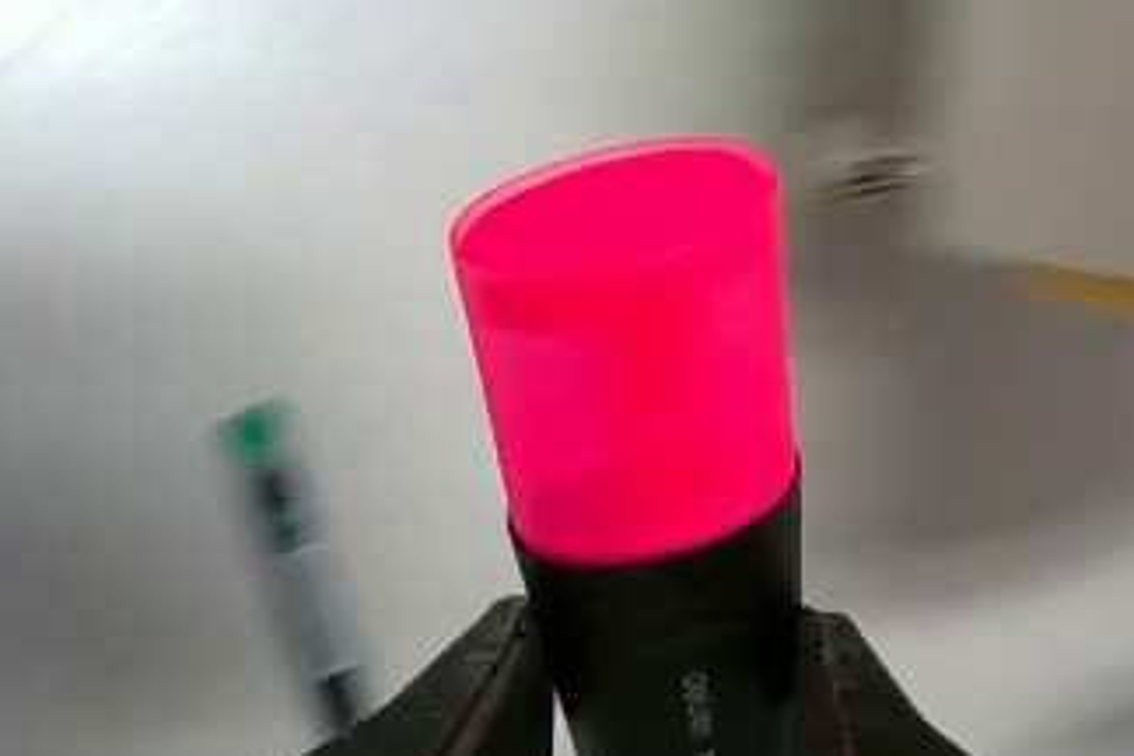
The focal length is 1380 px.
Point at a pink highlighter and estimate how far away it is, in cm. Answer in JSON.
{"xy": [621, 274], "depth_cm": 11.0}
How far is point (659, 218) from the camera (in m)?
0.115
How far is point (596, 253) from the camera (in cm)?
11.2
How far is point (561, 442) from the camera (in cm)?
11.9
